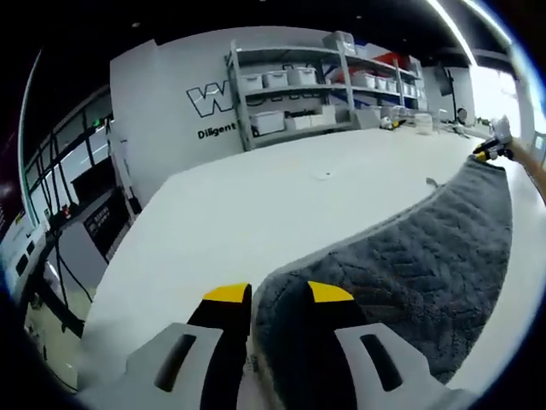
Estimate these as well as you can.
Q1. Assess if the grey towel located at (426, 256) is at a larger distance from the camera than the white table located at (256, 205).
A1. no

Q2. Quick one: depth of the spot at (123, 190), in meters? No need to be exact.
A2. Roughly 1.61 m.

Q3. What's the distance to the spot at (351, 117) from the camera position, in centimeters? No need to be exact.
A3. Estimated at 217 cm.

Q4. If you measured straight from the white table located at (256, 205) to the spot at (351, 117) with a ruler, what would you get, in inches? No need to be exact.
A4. Approximately 98 in.

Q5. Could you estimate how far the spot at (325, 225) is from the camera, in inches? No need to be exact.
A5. It's about 9 in away.

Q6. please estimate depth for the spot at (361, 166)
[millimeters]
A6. It's about 395 mm away.

